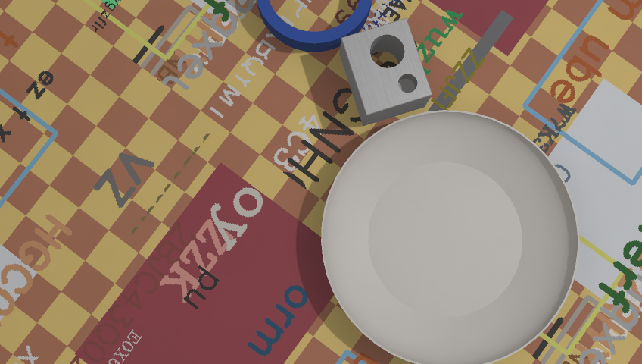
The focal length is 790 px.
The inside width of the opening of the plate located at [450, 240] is 194 millimeters.
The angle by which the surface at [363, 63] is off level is 0°.
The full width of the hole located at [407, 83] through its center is 15 millimeters.
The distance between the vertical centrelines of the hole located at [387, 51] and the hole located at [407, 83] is 29 millimeters.
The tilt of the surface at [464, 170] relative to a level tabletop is 0°.
